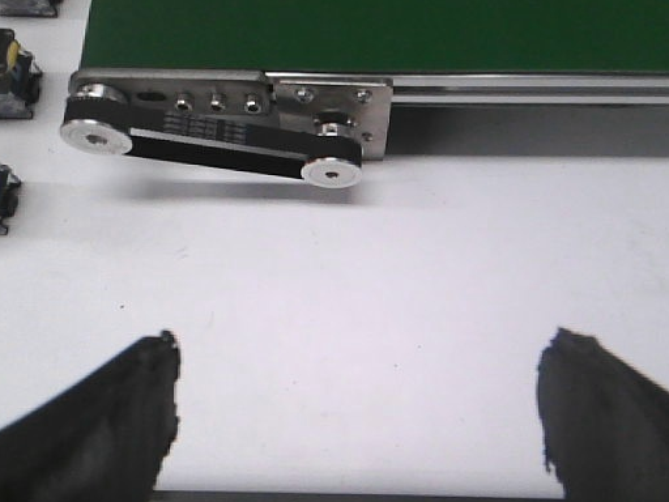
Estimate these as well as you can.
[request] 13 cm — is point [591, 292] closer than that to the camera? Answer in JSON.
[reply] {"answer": false}
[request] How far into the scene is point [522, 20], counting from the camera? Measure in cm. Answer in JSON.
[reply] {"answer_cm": 26.3}
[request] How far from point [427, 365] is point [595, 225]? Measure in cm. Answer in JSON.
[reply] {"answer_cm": 10.7}
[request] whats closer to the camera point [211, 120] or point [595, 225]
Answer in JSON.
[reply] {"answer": "point [211, 120]"}
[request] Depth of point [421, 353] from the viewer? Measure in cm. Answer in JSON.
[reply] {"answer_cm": 29.1}
